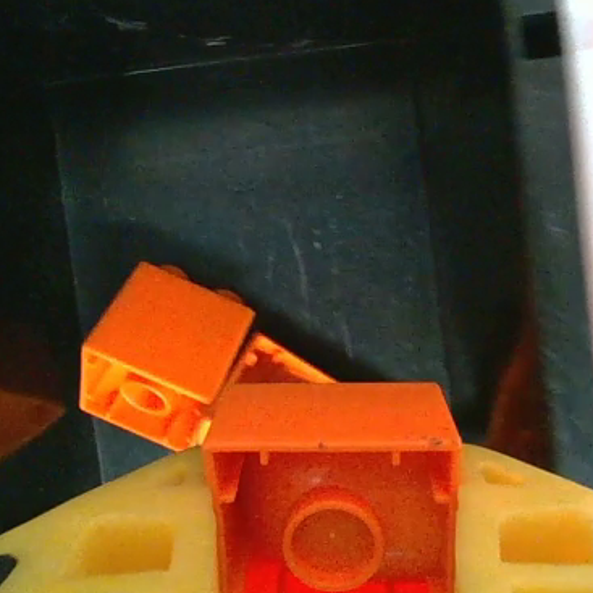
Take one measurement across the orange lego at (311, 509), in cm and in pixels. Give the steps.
True span ≈ 2.8 cm
Edge pixels: (215, 509), (456, 509)
Span in pixels = 456 - 215 = 241 px
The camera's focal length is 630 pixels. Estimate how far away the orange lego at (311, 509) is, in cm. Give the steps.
Depth = focal length × true span / span in pixels = 630 × 2.8 / 241 = 7.3 cm
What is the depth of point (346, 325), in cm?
17.1
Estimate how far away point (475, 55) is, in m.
0.113
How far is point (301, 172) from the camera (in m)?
0.170
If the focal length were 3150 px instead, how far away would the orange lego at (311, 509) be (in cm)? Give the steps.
Depth = focal length × true span / span in pixels = 3150 × 2.8 / 241 = 36.6 cm
